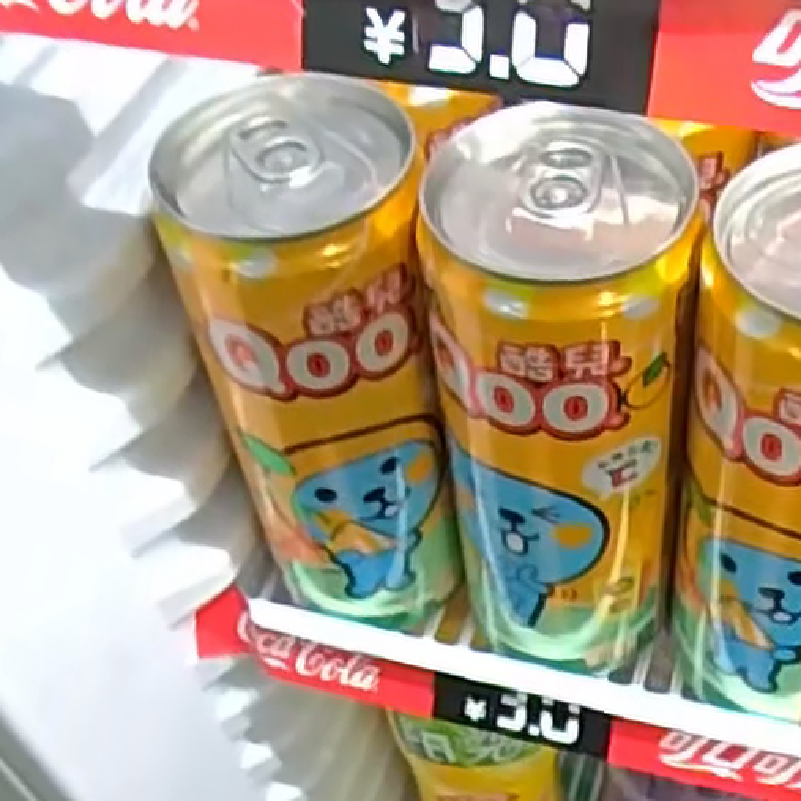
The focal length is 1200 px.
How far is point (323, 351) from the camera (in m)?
0.27
